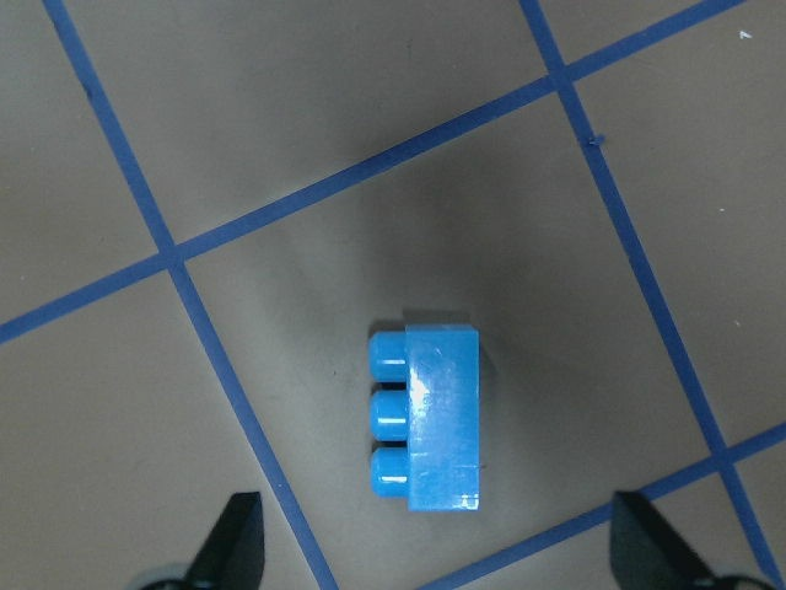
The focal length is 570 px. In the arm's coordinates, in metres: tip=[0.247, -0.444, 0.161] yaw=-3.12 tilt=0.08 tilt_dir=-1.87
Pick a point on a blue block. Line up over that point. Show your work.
Blue block: pixel (432, 417)
Spot straight below the gripper: (416, 399)
Gap right in the picture ≈ 0.008 m
Gap up in the picture ≈ -0.010 m
Picture right, in the arm's axes = (cos(yaw), sin(yaw)) = (cos(-3.12), sin(-3.12)) = (-1.000, -0.022)
Picture up, in the arm's axes = (-sin(yaw), cos(yaw)) = (0.022, -1.000)
Move = gap right · picture right + gap up · picture up = 0.008 · (-1.000, -0.022) + (-0.010) · (0.022, -1.000) = (-0.008, 0.010) m
Target = tip + move = (0.247, -0.444) + (-0.008, 0.010) = (0.239, -0.434) m
Length of the move = √((-0.008)² + 0.010²) = 0.013 m
Lined up to begin with (within 0.02 m)? 0.013 < 0.02, so yes
